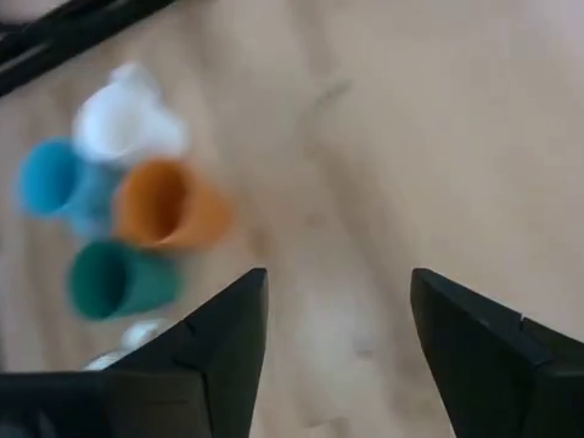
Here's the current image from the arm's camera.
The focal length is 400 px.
Input: What's the z-distance of the orange mug at x=168, y=203 from the camera?
Output: Maybe 17.7 inches.
Input: depth of pixel x=215, y=206
Output: Close to 15.7 inches.
Input: how far the orange mug at x=168, y=203 from pixel x=63, y=88
Output: 11.5 inches or so.
Input: distance from camera to pixel x=549, y=78?
Output: It's roughly 15.4 inches from the lens.
Input: Range to pixel x=336, y=258?
Output: Looks like 16.6 inches.
Input: Along the optical axis, what's the offset from pixel x=421, y=213 to pixel x=63, y=88?
Output: by 7.1 inches
Input: Pixel x=534, y=212: less than 19 inches from camera? Yes or no?
Output: yes
